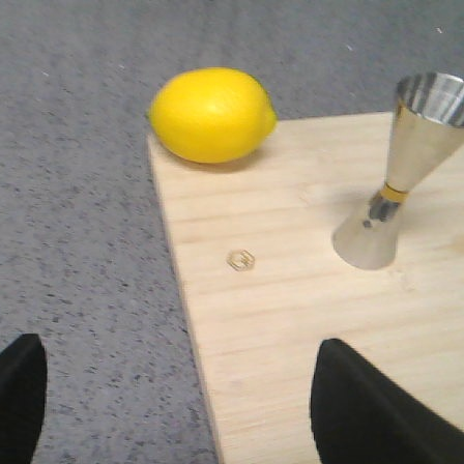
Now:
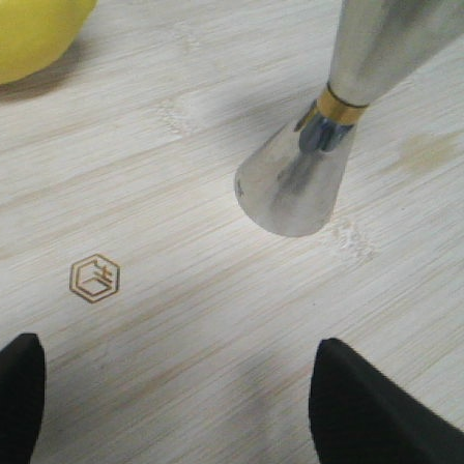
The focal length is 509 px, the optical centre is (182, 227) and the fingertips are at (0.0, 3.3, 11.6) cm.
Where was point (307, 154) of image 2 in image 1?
[373, 219]
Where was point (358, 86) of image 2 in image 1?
[398, 179]
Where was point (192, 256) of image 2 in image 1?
[296, 263]
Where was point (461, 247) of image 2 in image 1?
out of view
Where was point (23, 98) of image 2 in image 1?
[224, 172]
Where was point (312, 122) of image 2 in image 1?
[377, 201]
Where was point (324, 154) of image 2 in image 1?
[383, 220]
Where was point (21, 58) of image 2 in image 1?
[228, 151]
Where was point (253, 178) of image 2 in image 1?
[342, 232]
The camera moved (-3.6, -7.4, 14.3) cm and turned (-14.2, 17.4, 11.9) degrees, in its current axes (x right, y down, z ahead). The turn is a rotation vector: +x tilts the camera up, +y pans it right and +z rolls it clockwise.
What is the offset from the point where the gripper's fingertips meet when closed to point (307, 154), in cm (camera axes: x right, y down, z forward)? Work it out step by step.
Match in image 1: (373, 219)
Lens distortion: small
With the camera's turn undone = (373, 219) rotated by (14.2, -17.4, -11.9) degrees = (196, 71)
Shift in x = 196 - 307 = -111 px
Pixels from centre = 196 - 182 = 14 px
Depth = (focal length * move right - pixels from centre * move ahead) / shift = (509 * (-3.6) - 14 * 14.3) / (-111) = (-1832.4 - 200.2) / (-111) = -2032.6 / (-111) = 18.3 cm
Right of the camera = (x - centre x) * depth / focal length = (307 - 182) * 18.3 / 509 = 4.5 cm
Down from the camera = (y - centre y) * depth / focal length = (154 - 227) * 18.3 / 509 = -2.6 cm
From the fingertips = (right, down, depth) - fingertips = (4.5, -2.6, 18.3) - (0.0, 3.3, 11.6) = (4.5, -5.9, 6.7) cm
Is that point where the fingertips would close? no
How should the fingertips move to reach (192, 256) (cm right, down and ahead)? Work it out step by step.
Match in image 1: (296, 263)
Lens distortion: small
With the camera's turn undone = (296, 263) rotated by (14.2, -17.4, -11.9) degrees = (132, 128)
Shift in y = 128 - 256 = -128 px
Pixels from centre = 128 - 227 = -99 px
Depth = (focal length * move down - pixels from centre * move ahead) / shift = (509 * (-7.4) - (-99) * 14.3) / (-128) = (-3766.6 - (-1415.7)) / (-128) = -2350.9 / (-128) = 18.4 cm
Right of the camera = (x - centre x) * depth / focal length = (192 - 182) * 18.4 / 509 = 0.4 cm
Down from the camera = (y - centre y) * depth / focal length = (256 - 227) * 18.4 / 509 = 1.0 cm
From the fingertips = (right, down, depth) - fingertips = (0.4, 1.0, 18.4) - (0.0, 3.3, 11.6) = (0.4, -2.3, 6.8) cm
Is that point where the fingertips would close? no
